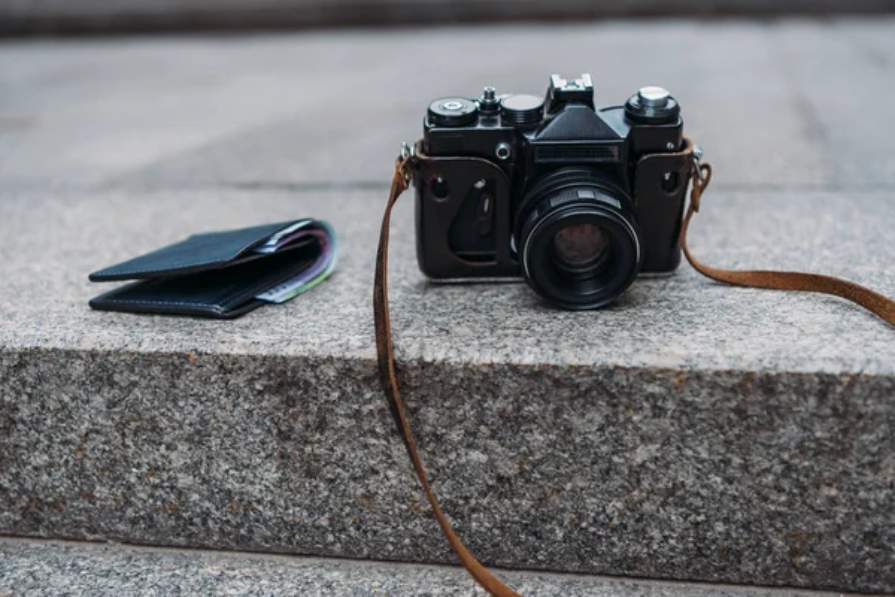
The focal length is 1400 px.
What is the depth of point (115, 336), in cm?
69.6
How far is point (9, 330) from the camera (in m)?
0.708
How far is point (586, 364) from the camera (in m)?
0.653
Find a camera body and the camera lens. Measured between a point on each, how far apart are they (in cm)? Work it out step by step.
Camera body: pixel (551, 191), depth: about 68.3 cm
Camera lens: pixel (578, 239), depth: about 69.0 cm
Difference across the image: about 2.7 cm
Depth difference = 69.0 - 68.3 = 0.7 cm
Straight-line distance = sqrt(difference across the image^2 + depth difference^2) = sqrt(2.7^2 + 0.7^2) = 2.8 cm
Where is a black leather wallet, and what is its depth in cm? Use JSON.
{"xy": [221, 270], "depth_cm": 74.2}
